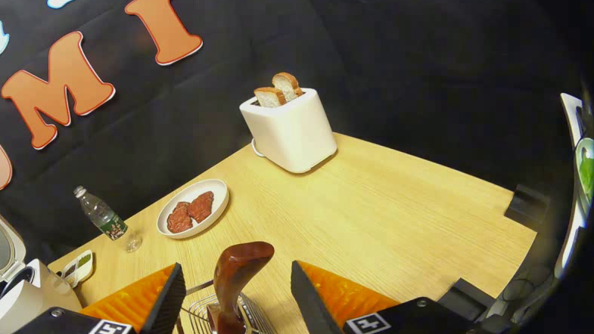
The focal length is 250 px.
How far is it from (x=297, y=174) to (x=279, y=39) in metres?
0.558

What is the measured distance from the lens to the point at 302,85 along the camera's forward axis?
2.696 ft

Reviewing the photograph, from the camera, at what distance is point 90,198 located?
38.3 cm

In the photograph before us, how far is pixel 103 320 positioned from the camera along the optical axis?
5.1 cm

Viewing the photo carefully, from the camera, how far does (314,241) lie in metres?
0.324

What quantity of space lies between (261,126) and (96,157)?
54.5 cm

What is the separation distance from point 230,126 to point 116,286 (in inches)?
24.51

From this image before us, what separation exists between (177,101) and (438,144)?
866 millimetres

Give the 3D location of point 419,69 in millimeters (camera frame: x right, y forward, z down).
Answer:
(402, 618, -323)

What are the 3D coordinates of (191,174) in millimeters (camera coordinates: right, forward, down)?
(-342, 737, 32)

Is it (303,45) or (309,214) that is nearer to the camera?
(309,214)

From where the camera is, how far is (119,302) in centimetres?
7.1

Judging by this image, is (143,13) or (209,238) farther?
(143,13)

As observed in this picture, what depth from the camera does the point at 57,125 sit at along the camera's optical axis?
0.443 metres

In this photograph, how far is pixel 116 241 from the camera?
42.3cm

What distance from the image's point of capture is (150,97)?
0.584 meters

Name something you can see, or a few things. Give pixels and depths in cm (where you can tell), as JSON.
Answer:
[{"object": "small dish", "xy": [76, 267], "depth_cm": 40.1}, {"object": "wooden table", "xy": [388, 214], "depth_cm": 31.3}, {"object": "wooden spoon", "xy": [235, 279]}, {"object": "white toaster", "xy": [291, 128], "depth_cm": 41.5}, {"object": "cooker", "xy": [23, 304]}, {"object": "water bottle", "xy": [101, 216]}]

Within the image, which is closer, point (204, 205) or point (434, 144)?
point (204, 205)
